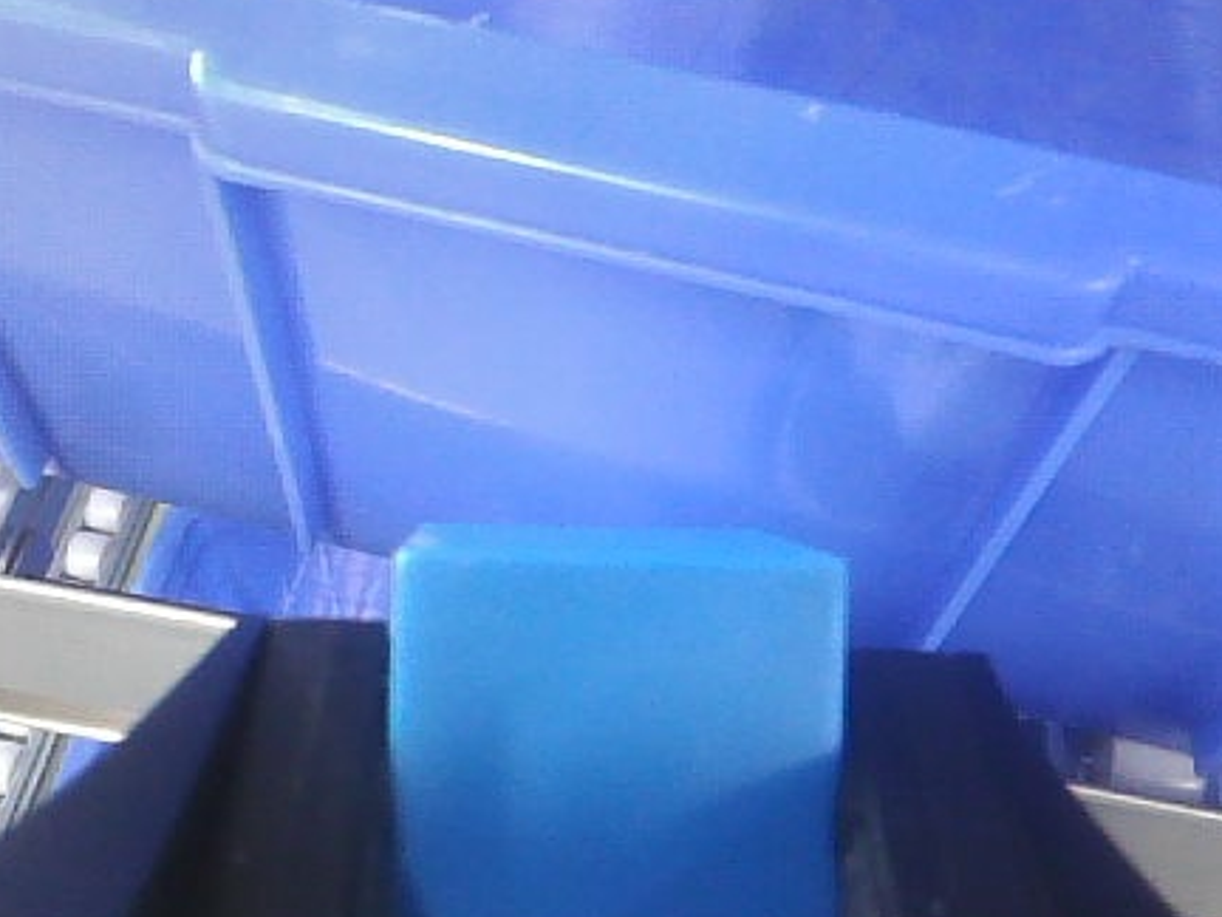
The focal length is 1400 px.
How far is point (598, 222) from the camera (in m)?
0.180
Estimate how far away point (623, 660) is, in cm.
10.1
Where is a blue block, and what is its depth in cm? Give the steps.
Location: (620, 771)
Edges: (392, 766), (839, 777)
Size in the image = √((839 - 392)² + (777 - 766)²) = 447 px
Actual size ≈ 3.2 cm
Distance = focal length · actual size / size in the image = 1400 · 3.2 / 447 = 10.0 cm
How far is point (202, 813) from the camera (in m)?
0.090
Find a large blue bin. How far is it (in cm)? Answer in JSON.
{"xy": [635, 247], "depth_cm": 18.2}
